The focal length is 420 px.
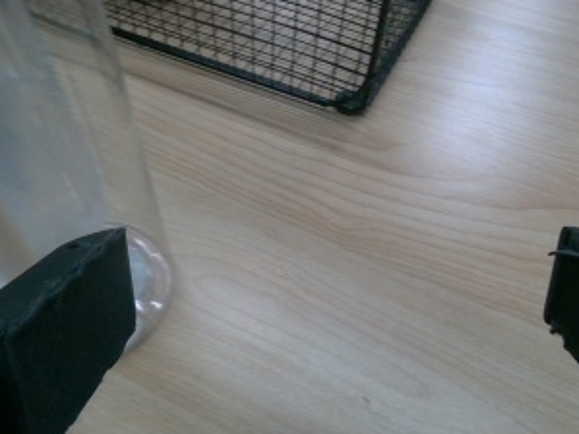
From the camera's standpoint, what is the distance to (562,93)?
29.0cm

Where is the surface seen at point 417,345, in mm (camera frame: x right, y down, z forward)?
(53, 53, 173)

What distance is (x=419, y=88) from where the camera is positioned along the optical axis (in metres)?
0.285

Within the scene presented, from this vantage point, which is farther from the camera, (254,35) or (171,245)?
(254,35)

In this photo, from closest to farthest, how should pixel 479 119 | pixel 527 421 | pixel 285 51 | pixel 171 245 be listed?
pixel 527 421 < pixel 171 245 < pixel 479 119 < pixel 285 51

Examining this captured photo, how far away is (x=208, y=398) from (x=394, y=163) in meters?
0.155

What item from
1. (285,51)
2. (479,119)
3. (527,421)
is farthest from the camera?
(285,51)

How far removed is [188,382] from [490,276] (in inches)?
5.57

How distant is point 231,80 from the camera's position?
10.97 inches

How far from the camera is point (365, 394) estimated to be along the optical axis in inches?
6.29

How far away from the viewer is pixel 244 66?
287 mm

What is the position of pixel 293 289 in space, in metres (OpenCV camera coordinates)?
(0.002, 0.032, 0.185)

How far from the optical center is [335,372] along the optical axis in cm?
16.4

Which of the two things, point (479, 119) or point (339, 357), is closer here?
point (339, 357)

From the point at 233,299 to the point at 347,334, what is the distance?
50 millimetres

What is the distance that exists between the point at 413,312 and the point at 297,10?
0.840 ft

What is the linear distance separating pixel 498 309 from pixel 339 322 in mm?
72

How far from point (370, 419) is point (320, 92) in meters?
0.196

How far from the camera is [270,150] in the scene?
0.783ft

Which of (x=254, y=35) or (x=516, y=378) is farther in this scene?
(x=254, y=35)

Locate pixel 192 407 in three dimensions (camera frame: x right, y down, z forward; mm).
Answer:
(-35, 70, 155)

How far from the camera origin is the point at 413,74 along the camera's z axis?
29.4 centimetres

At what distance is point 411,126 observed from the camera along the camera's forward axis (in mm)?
258
